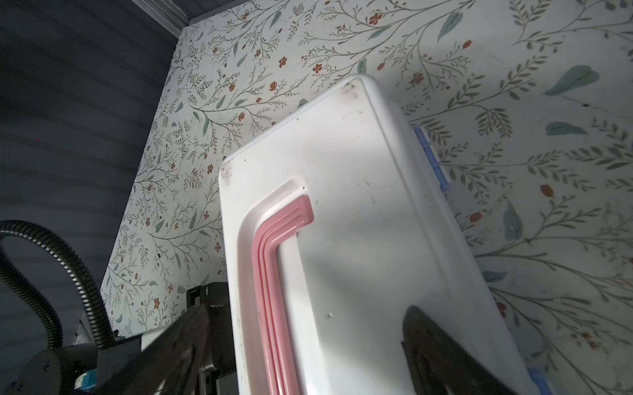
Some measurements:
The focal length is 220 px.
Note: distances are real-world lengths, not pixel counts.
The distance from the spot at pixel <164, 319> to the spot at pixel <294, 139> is 414 millimeters.
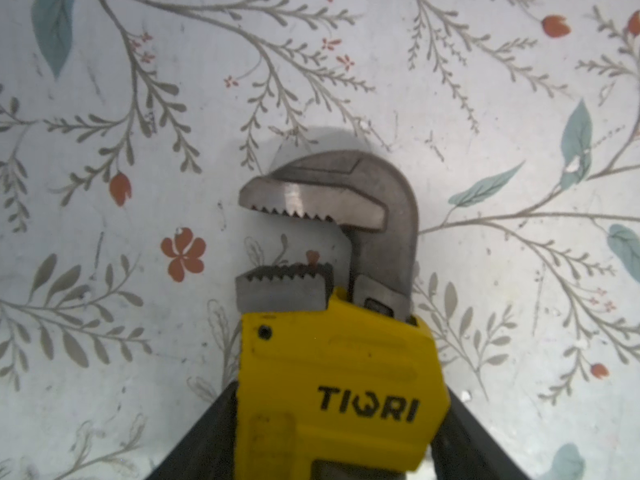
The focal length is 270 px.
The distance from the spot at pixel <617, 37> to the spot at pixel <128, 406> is 212 millimeters.
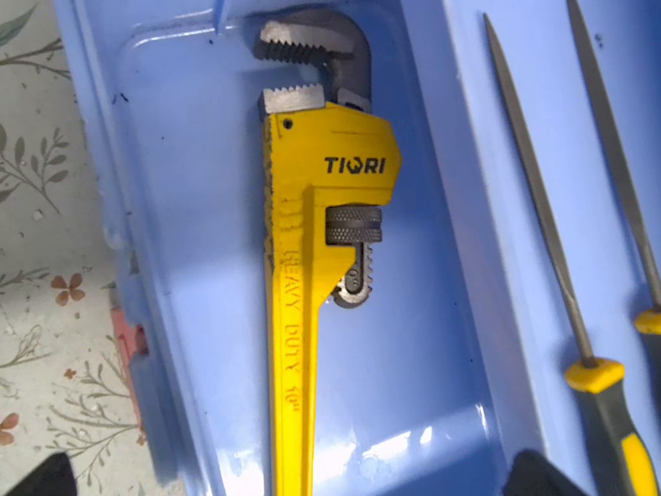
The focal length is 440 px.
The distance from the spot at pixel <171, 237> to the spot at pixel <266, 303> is 50 millimeters.
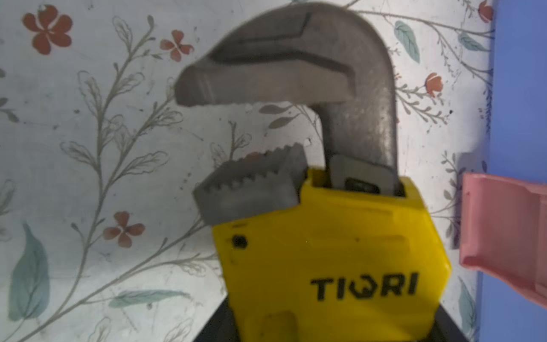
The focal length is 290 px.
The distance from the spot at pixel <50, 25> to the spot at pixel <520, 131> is 211 millimeters.
